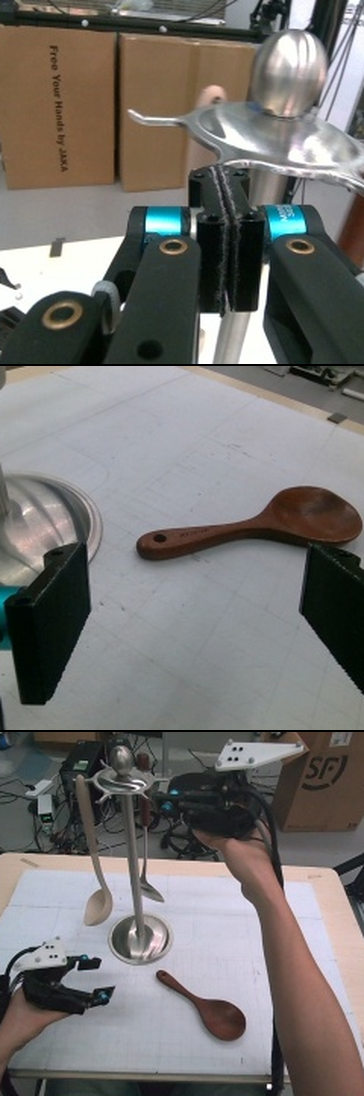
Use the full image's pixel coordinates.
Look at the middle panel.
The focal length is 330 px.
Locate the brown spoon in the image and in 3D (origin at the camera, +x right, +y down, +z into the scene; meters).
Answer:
[255, 524], at (0.061, -0.020, 0.279)

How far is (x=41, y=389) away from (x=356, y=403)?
96.45 inches

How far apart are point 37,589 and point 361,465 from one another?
1.453 feet

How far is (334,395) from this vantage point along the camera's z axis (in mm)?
2311

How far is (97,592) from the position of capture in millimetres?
219

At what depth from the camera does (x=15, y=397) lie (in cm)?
39.1

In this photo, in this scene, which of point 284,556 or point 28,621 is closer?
point 28,621

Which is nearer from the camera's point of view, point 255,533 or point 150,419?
point 255,533

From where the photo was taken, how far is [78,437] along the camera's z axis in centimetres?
35.1

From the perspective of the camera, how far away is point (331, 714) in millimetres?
192

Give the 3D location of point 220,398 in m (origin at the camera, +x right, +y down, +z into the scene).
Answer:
(0.057, -0.224, 0.495)

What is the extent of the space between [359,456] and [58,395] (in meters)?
0.396

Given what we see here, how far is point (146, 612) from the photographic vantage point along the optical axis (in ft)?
0.707

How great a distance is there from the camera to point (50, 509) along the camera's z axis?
10.32 inches

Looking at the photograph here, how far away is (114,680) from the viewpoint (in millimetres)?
181

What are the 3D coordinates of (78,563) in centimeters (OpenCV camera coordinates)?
(-3.0, 0.5, 9.4)

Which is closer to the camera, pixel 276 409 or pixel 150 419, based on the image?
pixel 150 419

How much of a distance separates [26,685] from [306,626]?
0.203m
